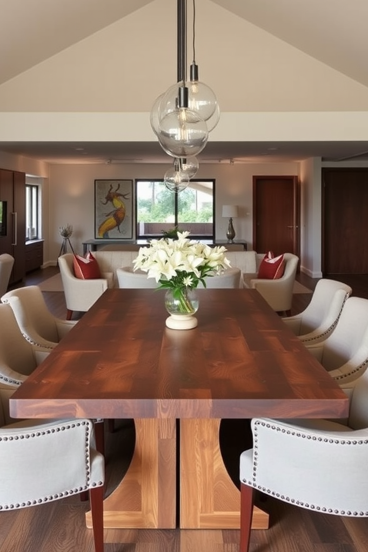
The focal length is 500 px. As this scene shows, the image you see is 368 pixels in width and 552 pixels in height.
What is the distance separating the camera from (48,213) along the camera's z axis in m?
10.6

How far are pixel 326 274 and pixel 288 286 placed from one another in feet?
13.9

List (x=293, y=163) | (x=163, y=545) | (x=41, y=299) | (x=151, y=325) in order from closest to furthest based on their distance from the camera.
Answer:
(x=163, y=545) → (x=151, y=325) → (x=41, y=299) → (x=293, y=163)

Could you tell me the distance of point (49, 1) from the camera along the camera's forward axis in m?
4.52

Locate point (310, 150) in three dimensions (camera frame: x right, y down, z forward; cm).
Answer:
(197, -195, 759)

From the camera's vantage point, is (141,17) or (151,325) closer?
(151,325)

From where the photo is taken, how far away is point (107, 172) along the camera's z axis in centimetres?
1054

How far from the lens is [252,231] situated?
10.6 meters

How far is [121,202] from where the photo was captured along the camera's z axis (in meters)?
10.6

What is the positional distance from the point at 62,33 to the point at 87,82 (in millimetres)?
721

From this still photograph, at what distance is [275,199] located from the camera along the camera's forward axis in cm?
1060

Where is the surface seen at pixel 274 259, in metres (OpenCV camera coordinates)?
(1.02, -0.19, 5.66)

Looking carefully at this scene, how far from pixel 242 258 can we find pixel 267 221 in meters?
4.48

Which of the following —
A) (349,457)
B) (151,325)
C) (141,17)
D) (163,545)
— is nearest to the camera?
(349,457)

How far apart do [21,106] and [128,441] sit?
4.77 metres

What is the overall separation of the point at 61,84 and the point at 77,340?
15.6 ft

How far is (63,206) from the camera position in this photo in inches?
418

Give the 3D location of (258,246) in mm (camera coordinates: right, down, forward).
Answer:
(1584, -647, 10609)

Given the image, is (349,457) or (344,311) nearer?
(349,457)

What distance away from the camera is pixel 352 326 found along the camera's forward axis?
2.57 m

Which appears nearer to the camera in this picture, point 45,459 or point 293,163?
point 45,459

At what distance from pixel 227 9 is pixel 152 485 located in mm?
5558

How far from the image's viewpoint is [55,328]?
3.11 meters
